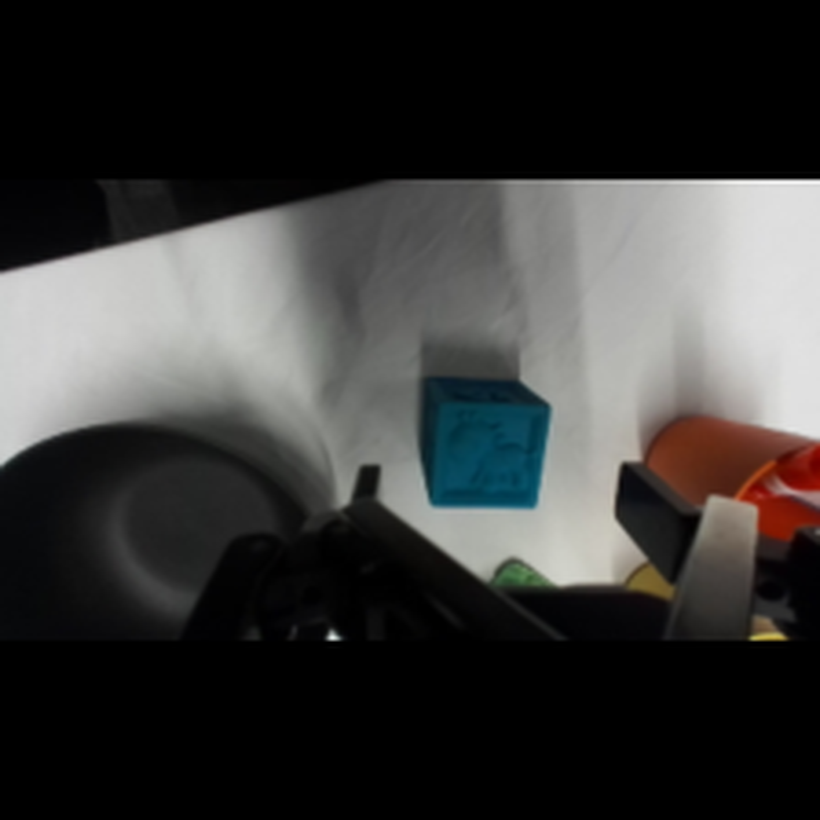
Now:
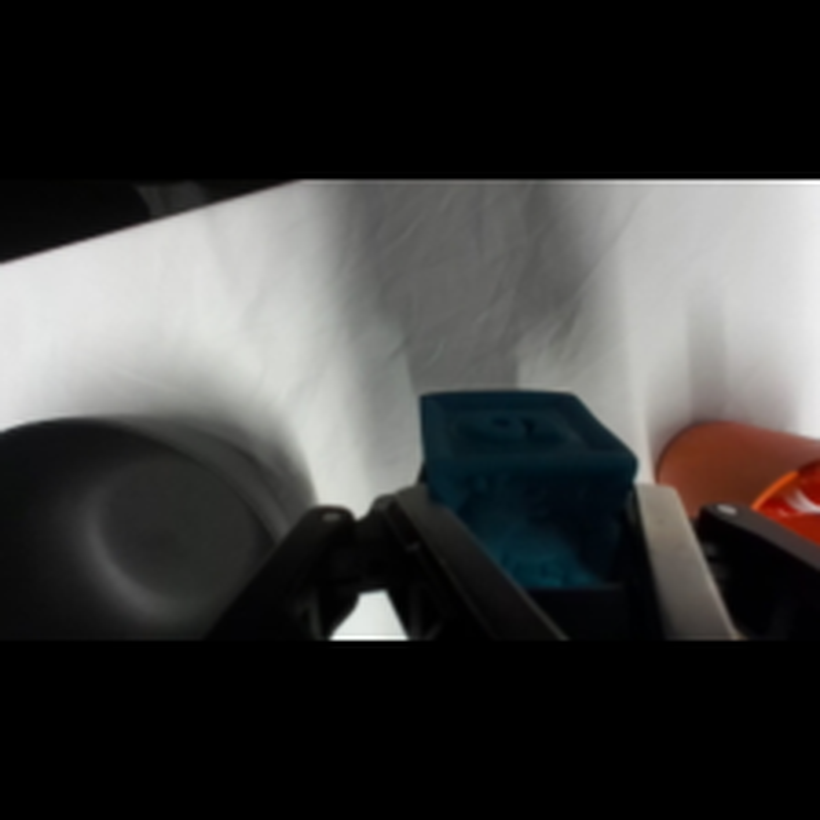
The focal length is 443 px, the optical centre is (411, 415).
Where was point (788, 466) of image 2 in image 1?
[768, 456]
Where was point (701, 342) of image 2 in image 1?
[685, 347]
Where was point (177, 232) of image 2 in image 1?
[206, 240]
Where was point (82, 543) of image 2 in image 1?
[105, 543]
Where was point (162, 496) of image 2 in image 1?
[186, 495]
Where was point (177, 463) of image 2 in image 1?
[202, 463]
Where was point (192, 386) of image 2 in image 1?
[218, 388]
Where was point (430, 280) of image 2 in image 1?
[448, 289]
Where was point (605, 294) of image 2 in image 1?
[605, 304]
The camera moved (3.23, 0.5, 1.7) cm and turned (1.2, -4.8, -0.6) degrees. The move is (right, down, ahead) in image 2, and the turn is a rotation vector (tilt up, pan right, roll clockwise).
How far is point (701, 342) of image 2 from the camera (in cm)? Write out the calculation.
Match in image 1: (685, 347)
Lens distortion: small
Without the rotation = (685, 347) rotated by (-1.2, 4.8, 0.6) degrees = (739, 356)
Shift in x = 739 - 701 = 38 px
Pixels from centre = 739 - 411 = 328 px
Depth = (focal length * move right - pixels from centre * move ahead) / shift = (443 * 3.23 - 328 * 1.7) / 38 = (1430.89 - 557.6) / 38 = 873.29 / 38 = 23.0 cm
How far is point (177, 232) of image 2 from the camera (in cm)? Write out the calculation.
Match in image 1: (206, 240)
Lens distortion: small
Without the rotation = (206, 240) rotated by (-1.2, 4.8, 0.6) degrees = (253, 254)
Shift in x = 253 - 177 = 76 px
Pixels from centre = 253 - 411 = -158 px
Depth = (focal length * move right - pixels from centre * move ahead) / shift = (443 * 3.23 - (-158) * 1.7) / 76 = (1430.89 - (-268.6)) / 76 = 1699.49 / 76 = 22.4 cm
